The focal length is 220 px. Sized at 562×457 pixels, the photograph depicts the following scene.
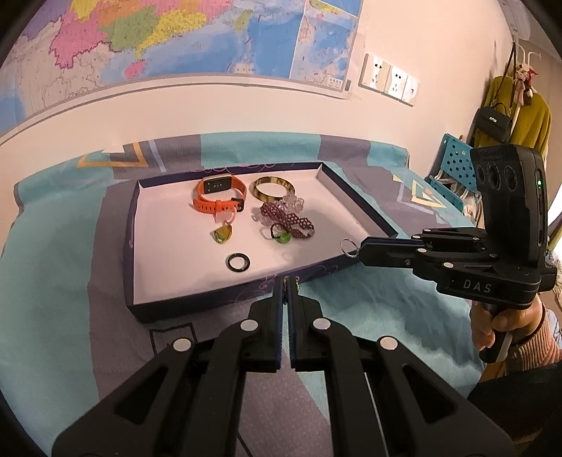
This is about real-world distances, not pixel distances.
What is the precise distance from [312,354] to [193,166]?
1.213 feet

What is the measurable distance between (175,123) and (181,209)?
6.96 inches

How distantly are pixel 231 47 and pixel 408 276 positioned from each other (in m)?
0.437

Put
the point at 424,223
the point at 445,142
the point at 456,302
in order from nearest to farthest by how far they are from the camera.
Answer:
the point at 456,302, the point at 424,223, the point at 445,142

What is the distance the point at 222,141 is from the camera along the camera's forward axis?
0.356m

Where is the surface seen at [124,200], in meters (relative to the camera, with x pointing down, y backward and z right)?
(-0.037, -0.243, -0.223)

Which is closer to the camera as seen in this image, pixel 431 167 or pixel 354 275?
pixel 354 275

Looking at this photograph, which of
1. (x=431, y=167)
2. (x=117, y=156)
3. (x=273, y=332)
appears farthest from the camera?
(x=431, y=167)

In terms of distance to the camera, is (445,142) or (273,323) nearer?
(273,323)

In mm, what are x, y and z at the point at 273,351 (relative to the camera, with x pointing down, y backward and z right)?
(45, -69, -3)

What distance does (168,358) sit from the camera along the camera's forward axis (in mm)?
56

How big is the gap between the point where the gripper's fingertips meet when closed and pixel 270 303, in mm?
36

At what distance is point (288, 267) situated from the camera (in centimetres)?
22.0

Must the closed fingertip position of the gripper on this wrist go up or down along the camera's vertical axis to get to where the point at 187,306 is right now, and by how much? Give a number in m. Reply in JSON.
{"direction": "down", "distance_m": 0.028}

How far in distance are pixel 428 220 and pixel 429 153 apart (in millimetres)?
550

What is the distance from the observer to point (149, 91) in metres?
0.249

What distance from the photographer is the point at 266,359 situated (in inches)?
2.59

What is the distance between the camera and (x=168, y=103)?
0.281 meters

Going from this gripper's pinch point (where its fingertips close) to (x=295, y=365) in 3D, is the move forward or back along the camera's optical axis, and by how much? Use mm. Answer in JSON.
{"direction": "back", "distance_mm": 64}

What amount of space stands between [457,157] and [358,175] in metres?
0.652

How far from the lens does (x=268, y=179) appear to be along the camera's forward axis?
33.0 centimetres

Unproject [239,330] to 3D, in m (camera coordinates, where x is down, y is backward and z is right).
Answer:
(0.040, -0.075, -0.017)

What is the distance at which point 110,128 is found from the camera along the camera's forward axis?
0.250 metres

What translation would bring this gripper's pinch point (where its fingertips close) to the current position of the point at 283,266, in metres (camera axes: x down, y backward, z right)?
(0.006, -0.089, 0.001)

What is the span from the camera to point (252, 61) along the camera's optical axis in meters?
0.291

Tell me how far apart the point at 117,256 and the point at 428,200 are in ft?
1.869
